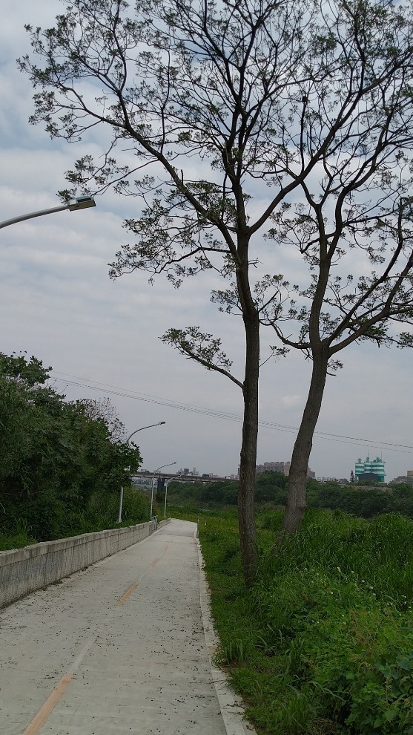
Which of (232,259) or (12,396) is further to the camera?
(232,259)

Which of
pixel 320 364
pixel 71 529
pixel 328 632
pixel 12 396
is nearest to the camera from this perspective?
pixel 328 632

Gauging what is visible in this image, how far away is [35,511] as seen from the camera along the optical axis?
16276 millimetres

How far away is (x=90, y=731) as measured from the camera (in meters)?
5.91

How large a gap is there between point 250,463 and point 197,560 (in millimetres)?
15053

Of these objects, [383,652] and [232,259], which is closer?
[383,652]

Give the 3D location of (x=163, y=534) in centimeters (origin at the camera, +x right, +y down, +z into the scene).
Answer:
(-316, 1229, 5104)

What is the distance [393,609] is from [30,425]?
8588 mm

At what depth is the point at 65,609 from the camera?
12.5m

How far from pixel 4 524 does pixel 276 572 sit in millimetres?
5891

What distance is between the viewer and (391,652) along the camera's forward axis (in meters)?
5.66

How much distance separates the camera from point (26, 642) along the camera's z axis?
9.31 m

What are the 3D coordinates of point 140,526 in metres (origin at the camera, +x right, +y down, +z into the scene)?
(-3.92, 9.44, 41.19)

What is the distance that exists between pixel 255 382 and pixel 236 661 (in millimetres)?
6888

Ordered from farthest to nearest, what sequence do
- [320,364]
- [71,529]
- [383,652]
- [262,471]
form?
[262,471] > [71,529] > [320,364] > [383,652]

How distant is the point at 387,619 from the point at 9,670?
4181 millimetres

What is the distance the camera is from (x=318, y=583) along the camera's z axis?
992cm

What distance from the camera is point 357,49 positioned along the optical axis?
1481 centimetres

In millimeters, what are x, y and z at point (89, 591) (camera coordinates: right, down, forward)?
(-2585, 4930, 15332)

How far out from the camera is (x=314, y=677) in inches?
262

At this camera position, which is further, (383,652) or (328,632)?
(328,632)

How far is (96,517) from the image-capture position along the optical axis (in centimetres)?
3117

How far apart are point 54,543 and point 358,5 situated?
44.1ft
